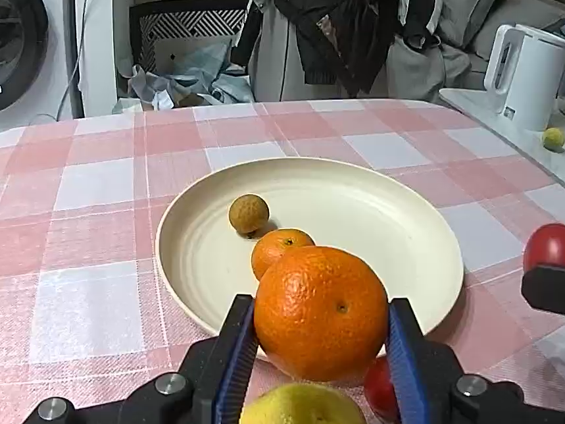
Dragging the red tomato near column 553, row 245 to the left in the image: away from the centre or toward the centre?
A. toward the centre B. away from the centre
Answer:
A.
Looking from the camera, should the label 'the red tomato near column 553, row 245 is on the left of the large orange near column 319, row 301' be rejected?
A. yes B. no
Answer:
A.
